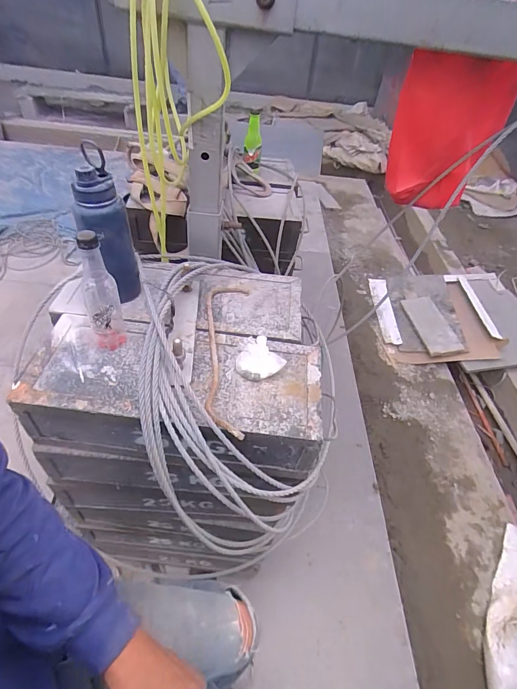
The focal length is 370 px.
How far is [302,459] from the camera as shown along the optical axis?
634 millimetres

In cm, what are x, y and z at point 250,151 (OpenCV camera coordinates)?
(-2.5, -63.3, 122.1)

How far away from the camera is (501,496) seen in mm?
1528

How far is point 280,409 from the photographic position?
625mm

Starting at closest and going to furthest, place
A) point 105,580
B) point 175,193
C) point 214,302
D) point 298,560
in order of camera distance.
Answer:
point 105,580, point 214,302, point 175,193, point 298,560

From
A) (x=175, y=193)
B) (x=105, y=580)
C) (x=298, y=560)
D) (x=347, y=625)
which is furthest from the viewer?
(x=298, y=560)

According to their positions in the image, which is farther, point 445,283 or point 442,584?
point 445,283

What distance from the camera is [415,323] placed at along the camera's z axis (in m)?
2.201

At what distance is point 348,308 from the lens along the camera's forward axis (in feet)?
7.300

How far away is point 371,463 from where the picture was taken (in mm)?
1523

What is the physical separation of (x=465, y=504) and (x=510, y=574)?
0.837 feet

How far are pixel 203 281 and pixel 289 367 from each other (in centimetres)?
29.8

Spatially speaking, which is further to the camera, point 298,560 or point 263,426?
point 298,560

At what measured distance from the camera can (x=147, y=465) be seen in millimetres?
691

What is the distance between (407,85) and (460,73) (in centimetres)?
9.7

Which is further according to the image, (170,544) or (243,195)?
(243,195)

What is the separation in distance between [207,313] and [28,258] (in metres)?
2.020

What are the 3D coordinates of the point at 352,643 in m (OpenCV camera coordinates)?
(0.280, 0.893, 1.110)

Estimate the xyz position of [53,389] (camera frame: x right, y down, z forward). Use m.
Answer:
(-0.336, 0.073, 0.609)

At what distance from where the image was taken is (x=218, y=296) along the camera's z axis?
0.804 meters

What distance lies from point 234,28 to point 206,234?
388 mm

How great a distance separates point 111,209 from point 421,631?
4.851 ft

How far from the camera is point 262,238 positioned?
3.654ft
